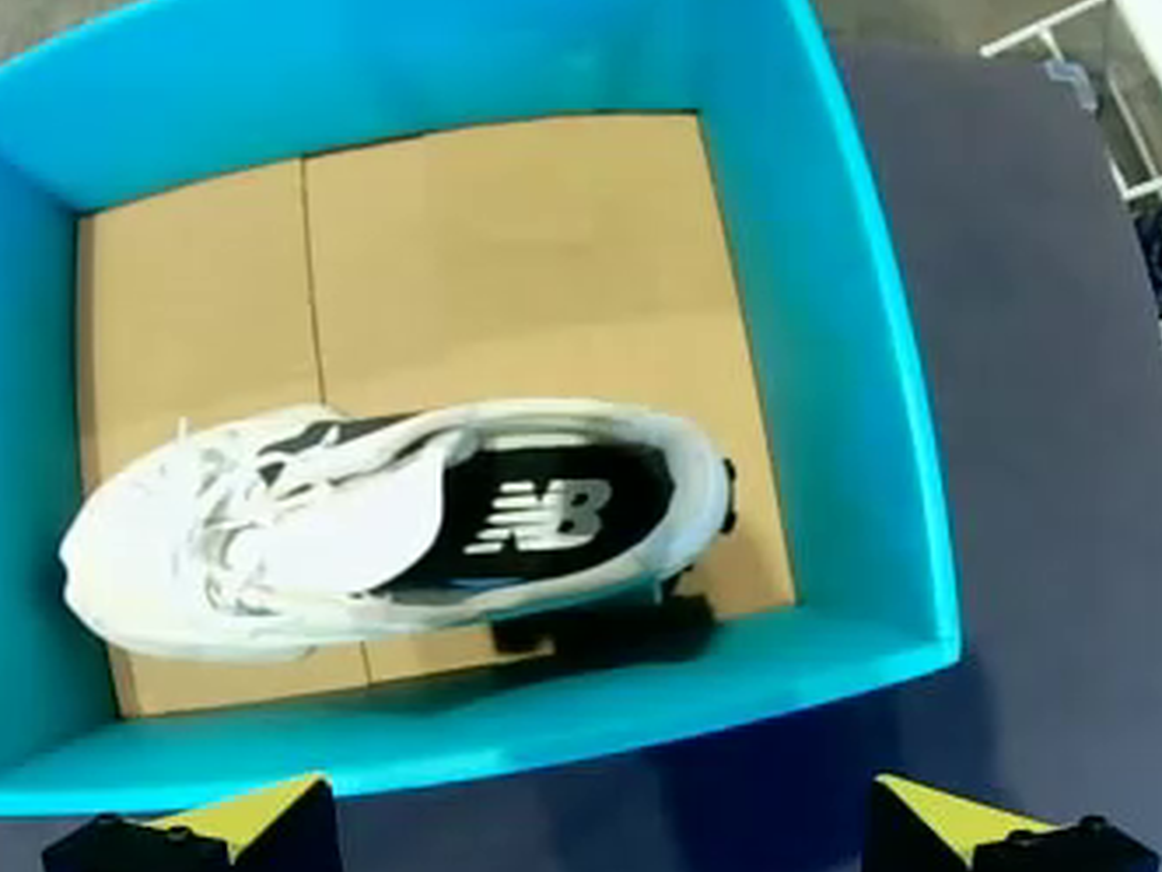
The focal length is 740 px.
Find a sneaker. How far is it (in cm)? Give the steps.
Pixel: (288, 534)
Endpoints: (379, 422), (414, 633)
Apparent size = sqrt((414 - 379)**2 + (633 - 422)**2) = 214 px
Physical size ~ 7.2 cm
Distance from the camera = focal length * physical size / apparent size = 740 * 7.2 / 214 = 24.9 cm
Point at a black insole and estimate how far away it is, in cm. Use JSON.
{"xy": [537, 516], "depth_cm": 29.6}
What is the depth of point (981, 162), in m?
0.380
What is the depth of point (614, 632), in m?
0.347
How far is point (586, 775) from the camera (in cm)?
34.7
